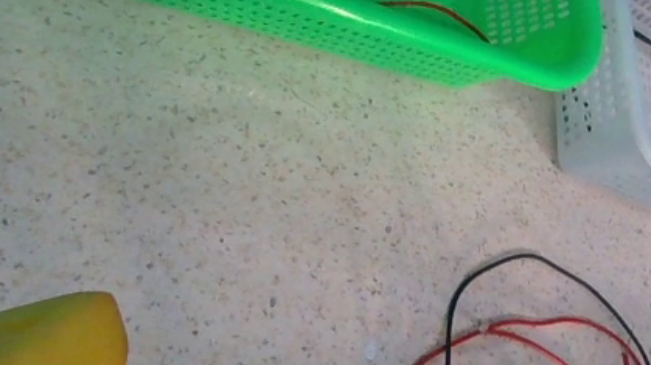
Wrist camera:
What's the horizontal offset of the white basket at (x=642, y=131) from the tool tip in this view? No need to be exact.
Approximately 14 cm to the right.
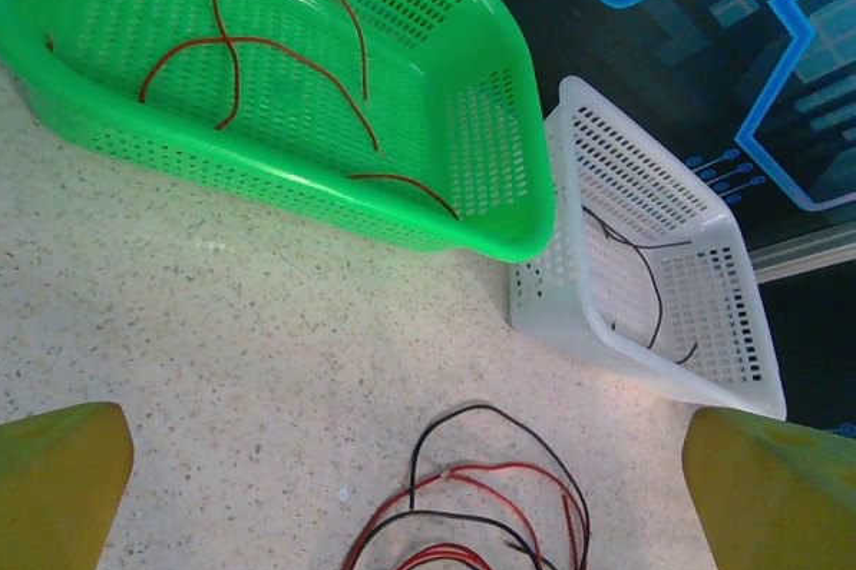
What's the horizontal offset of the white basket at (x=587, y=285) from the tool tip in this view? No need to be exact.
Approximately 13 cm to the right.
